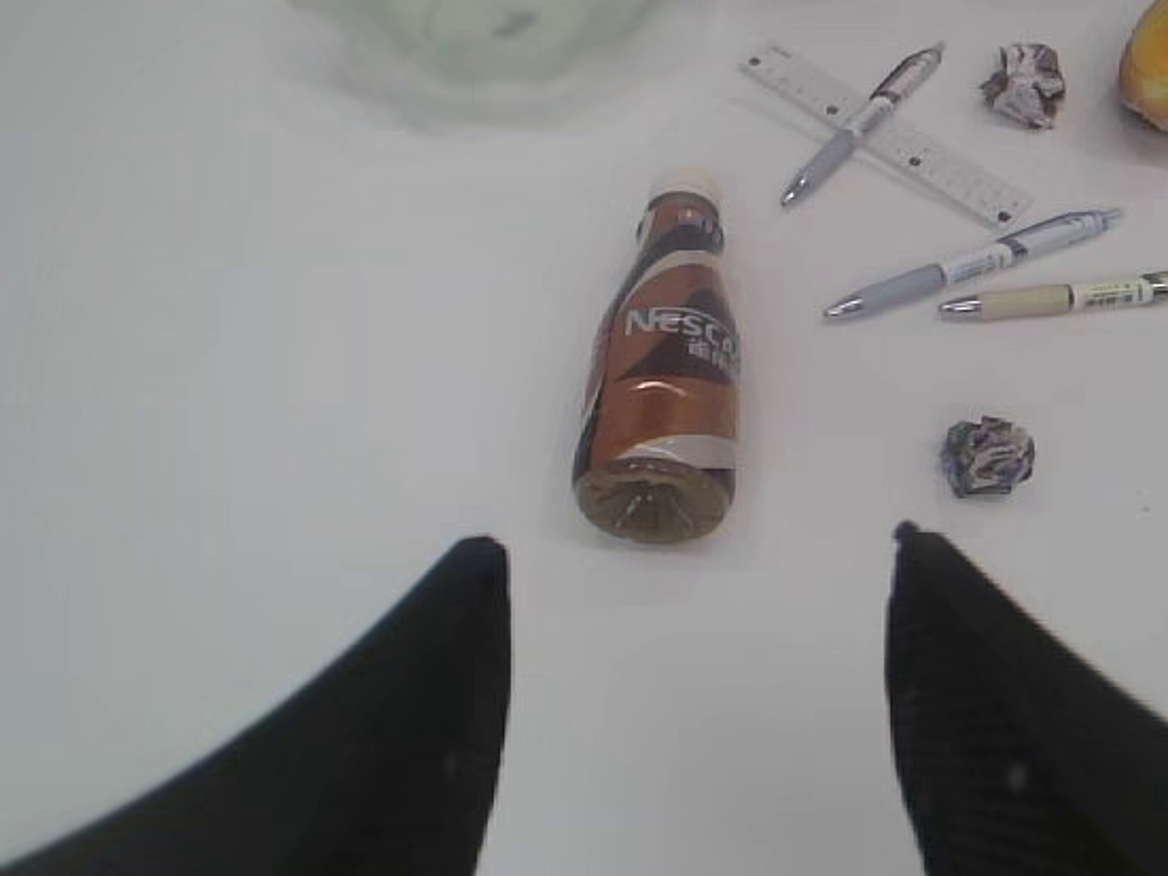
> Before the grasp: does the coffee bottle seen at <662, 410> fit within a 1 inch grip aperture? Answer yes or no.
no
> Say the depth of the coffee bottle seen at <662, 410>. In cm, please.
35.6 centimeters
